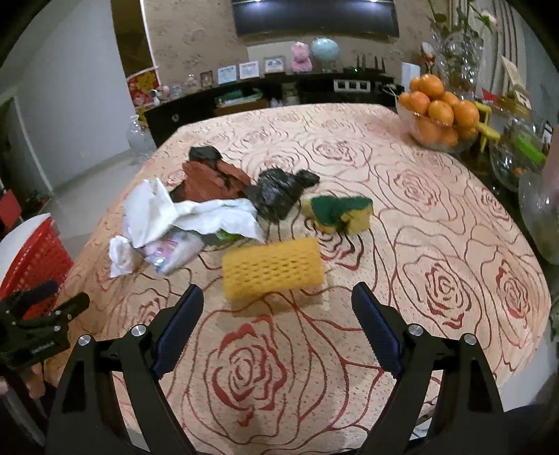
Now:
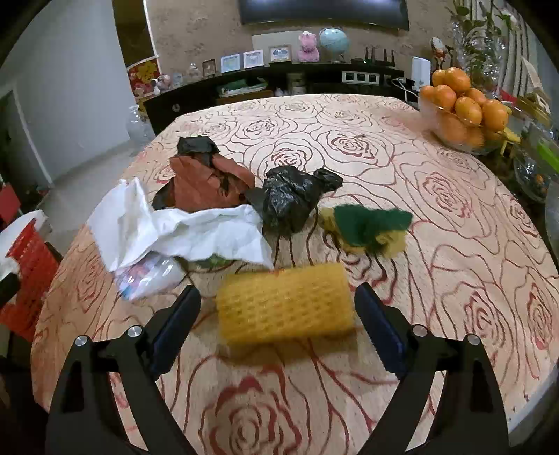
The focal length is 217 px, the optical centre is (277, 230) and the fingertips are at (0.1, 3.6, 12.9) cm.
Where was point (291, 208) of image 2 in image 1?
[278, 199]
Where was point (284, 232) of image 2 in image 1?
[273, 218]
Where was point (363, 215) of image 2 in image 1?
[333, 202]
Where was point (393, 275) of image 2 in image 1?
[360, 249]
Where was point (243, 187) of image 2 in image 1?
[241, 185]
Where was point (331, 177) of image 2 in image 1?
[310, 176]
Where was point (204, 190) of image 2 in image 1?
[210, 189]
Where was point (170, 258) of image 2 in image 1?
[186, 233]
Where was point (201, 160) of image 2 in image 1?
[208, 164]
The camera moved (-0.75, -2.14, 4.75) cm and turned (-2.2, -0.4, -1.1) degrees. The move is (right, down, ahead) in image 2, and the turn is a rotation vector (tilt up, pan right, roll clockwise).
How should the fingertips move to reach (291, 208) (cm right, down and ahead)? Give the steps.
Match in image 1: (278, 199)
Lens distortion: small
With the camera's turn undone = (278, 199) rotated by (2.2, 0.4, 1.1) degrees = (280, 190)
Parallax in y = 190 - 208 = -18 px
Pixels from centre = 190 - 230 = -40 px
Depth = (focal length × move down - pixels from centre × move ahead) / parallax = (217 × (-2.14) - (-40) × 4.75) / (-18) = (-464.38 - (-190)) / (-18) = -274.38 / (-18) = 15.2 cm
Right of the camera = (x - centre x) × depth / focal length = (291 - 277) × 15.2 / 217 = 1.0 cm
Down from the camera = (y - centre y) × depth / focal length = (208 - 230) × 15.2 / 217 = -1.5 cm
Offset = (right, down, depth) - fingertips = (1.0, -1.5, 15.2) - (0.1, 3.6, 12.9) = (0.9, -5.1, 2.3) cm
Between the fingers? no
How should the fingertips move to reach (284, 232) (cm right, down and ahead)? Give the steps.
Match in image 1: (273, 218)
Lens distortion: small
With the camera's turn undone = (273, 218) rotated by (2.2, 0.4, 1.1) degrees = (275, 210)
Parallax in y = 210 - 232 = -22 px
Pixels from centre = 210 - 230 = -20 px
Depth = (focal length × move down - pixels from centre × move ahead) / parallax = (217 × (-2.14) - (-20) × 4.75) / (-22) = (-464.38 - (-95)) / (-22) = -369.38 / (-22) = 16.8 cm
Right of the camera = (x - centre x) × depth / focal length = (284 - 277) × 16.8 / 217 = 0.5 cm
Down from the camera = (y - centre y) × depth / focal length = (232 - 230) × 16.8 / 217 = 0.2 cm
Offset = (right, down, depth) - fingertips = (0.5, 0.2, 16.8) - (0.1, 3.6, 12.9) = (0.4, -3.4, 3.9) cm
Between the fingers? no
